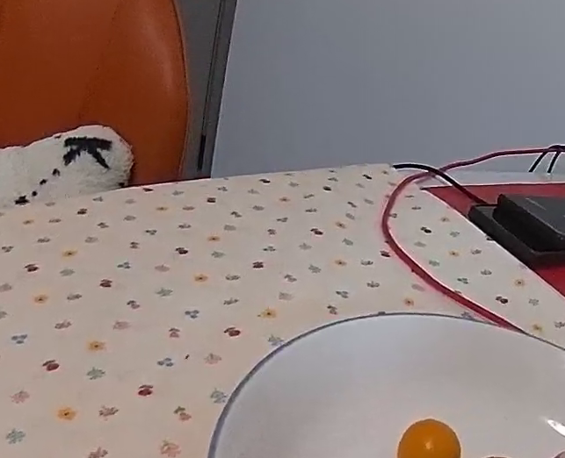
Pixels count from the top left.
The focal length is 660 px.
| camera depth of the spot at <110, 85> (millimeters) | 637 |
| 3D dist the spot at <496, 226> to the spot at <160, 258> (millimeters) | 241 |
| the spot at <160, 258> camera distance (millimeters) | 371 |
| distance camera to the spot at <47, 84> (millimeters) | 657 |
| estimated 3D distance, the spot at <47, 84> to the spot at <161, 126> (millimeters) | 153 |
| true distance the spot at <453, 372> to the spot at <110, 85> (millimeters) | 485 |
| the spot at <161, 126> z distance from camera (millimeters) | 615 |
